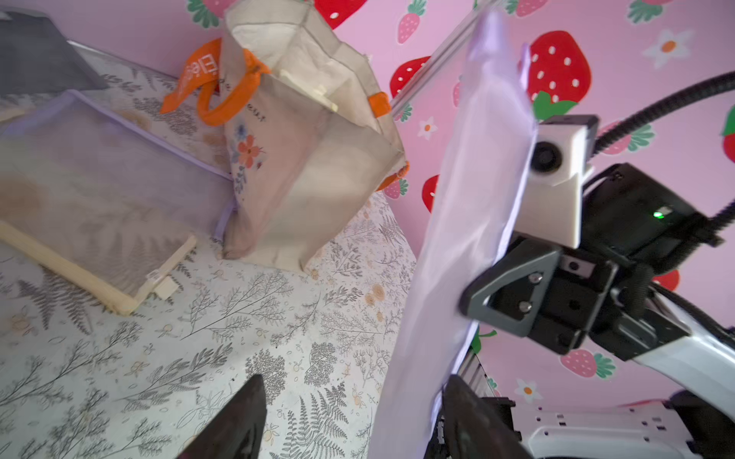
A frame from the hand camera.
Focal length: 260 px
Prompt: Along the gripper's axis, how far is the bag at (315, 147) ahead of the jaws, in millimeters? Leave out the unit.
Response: 234

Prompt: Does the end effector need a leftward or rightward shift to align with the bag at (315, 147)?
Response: left

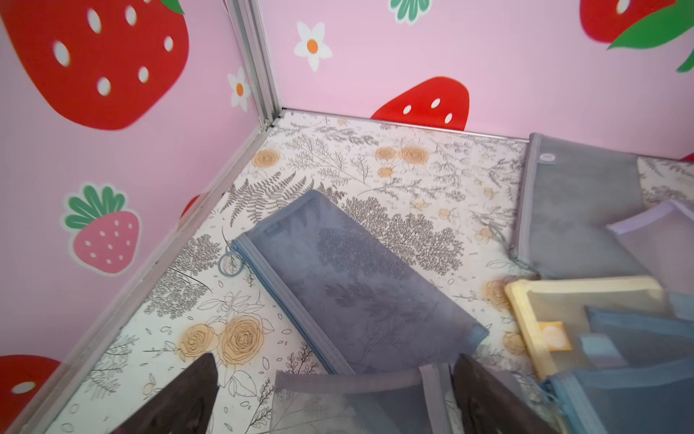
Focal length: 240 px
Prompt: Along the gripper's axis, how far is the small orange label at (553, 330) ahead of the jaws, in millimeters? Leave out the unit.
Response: 77

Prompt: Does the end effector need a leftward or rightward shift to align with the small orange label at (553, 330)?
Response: right

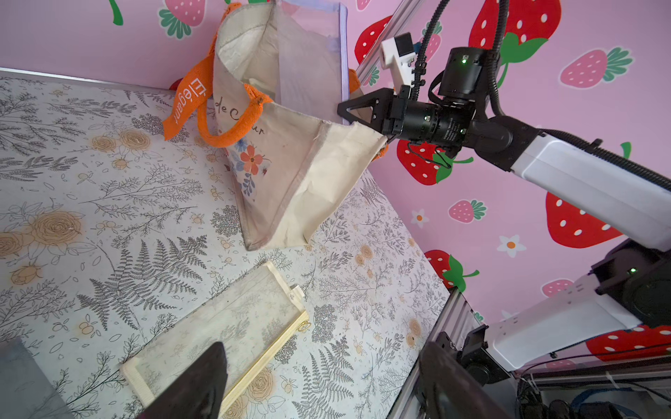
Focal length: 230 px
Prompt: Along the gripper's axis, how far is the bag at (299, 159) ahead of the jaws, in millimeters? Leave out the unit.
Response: 247

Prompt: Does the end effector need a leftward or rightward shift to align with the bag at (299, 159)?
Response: left

